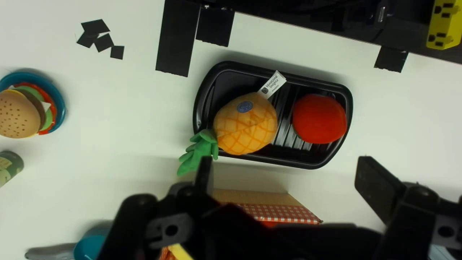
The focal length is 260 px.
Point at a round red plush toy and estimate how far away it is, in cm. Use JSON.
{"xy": [319, 119], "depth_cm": 38.5}
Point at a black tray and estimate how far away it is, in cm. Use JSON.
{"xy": [310, 164], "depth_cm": 46.3}
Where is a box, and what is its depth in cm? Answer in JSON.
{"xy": [274, 212], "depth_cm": 43.0}
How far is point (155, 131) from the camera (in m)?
0.451
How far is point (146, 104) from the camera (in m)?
0.432
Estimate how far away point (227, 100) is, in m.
0.430
